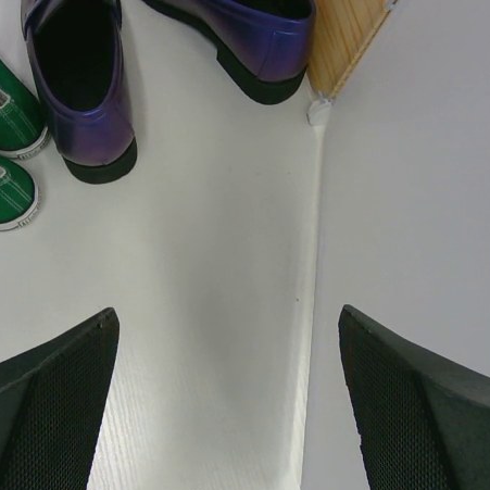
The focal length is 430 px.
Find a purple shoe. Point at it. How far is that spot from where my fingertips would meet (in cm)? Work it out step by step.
Where the fingertips would meet: at (225, 315), depth: about 14.9 cm
Purple shoe: at (73, 35), depth: about 37.8 cm
Forward = object depth - fingertip depth = 37.8 - 14.9 = 22.9 cm
Right of the fingertips: about -13.9 cm
Down from the fingertips: about -22.2 cm
Distance = sqrt(forward^2 + right^2 + down^2) = sqrt(22.9^2 + (-13.9)^2 + (-22.2)^2) = 34.8 cm
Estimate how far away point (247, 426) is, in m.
0.400
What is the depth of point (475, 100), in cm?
35.4
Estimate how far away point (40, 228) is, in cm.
40.6
